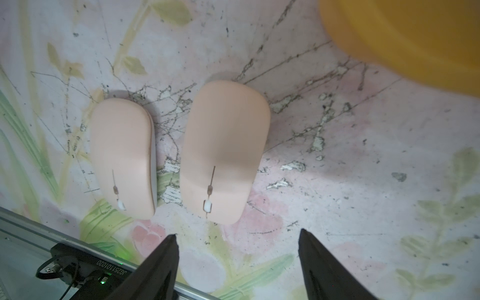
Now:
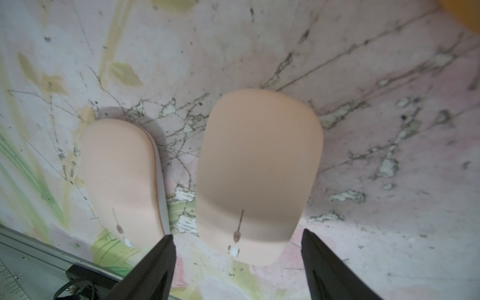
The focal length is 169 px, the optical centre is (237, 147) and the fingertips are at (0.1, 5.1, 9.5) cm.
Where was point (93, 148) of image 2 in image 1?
[102, 120]
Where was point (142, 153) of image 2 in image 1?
[142, 125]
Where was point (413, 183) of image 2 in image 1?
[335, 155]
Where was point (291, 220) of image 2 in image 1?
[249, 178]
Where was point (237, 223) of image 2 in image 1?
[210, 179]
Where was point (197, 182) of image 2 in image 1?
[183, 154]
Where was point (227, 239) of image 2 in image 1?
[202, 194]
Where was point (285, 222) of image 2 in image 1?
[244, 178]
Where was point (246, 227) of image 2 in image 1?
[217, 184]
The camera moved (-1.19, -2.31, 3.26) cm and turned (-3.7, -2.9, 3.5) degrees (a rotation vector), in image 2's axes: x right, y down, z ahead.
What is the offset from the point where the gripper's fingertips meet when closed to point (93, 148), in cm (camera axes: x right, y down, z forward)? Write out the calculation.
In image 1: (102, 120)
Lens distortion: small
With the camera's turn undone = (102, 120) rotated by (3.7, 2.9, -3.5) degrees = (112, 118)
Shift in y = 118 − 148 = -30 px
Pixels from centre = 118 − 147 = -29 px
Depth = (focal length × move down − pixels from centre × move ahead) / shift = (169 × (-2.31) − (-29) × 3.26) / (-30) = (-390.39 − (-94.54)) / (-30) = -295.85 / (-30) = 9.9 cm
Right of the camera = (x − centre x) × depth / focal length = (93 − 237) × 9.9 / 169 = -8.4 cm
Down from the camera = (y − centre y) × depth / focal length = (148 − 147) × 9.9 / 169 = 0.1 cm
Offset = (right, down, depth) − fingertips = (-8.4, 0.1, 9.9) − (0.1, 5.1, 9.5) = (-8.5, -5.0, 0.4) cm
Would closing now pinch that exact spot? no
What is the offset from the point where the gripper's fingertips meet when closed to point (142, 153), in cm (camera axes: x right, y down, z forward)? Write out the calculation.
In image 1: (142, 125)
Lens distortion: small
With the camera's turn undone = (142, 125) rotated by (3.7, 2.9, -3.5) degrees = (151, 120)
Shift in y = 120 − 153 = -33 px
Pixels from centre = 120 − 147 = -27 px
Depth = (focal length × move down − pixels from centre × move ahead) / shift = (169 × (-2.31) − (-27) × 3.26) / (-33) = (-390.39 − (-88.02)) / (-33) = -302.37 / (-33) = 9.2 cm
Right of the camera = (x − centre x) × depth / focal length = (142 − 237) × 9.2 / 169 = -5.2 cm
Down from the camera = (y − centre y) × depth / focal length = (153 − 147) × 9.2 / 169 = 0.3 cm
Offset = (right, down, depth) − fingertips = (-5.2, 0.3, 9.2) − (0.1, 5.1, 9.5) = (-5.3, -4.8, -0.3) cm
Would closing now pinch that exact spot? no
